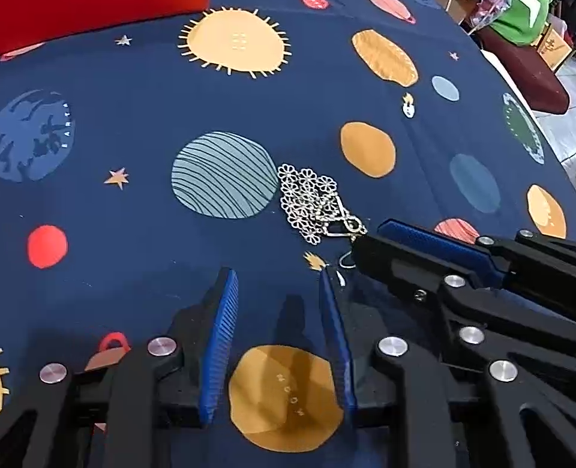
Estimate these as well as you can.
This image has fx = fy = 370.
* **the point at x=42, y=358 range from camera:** 115 millimetres
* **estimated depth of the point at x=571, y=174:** 1623 millimetres
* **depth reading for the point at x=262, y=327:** 145 millimetres
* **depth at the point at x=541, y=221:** 217 millimetres
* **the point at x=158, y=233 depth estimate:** 149 millimetres
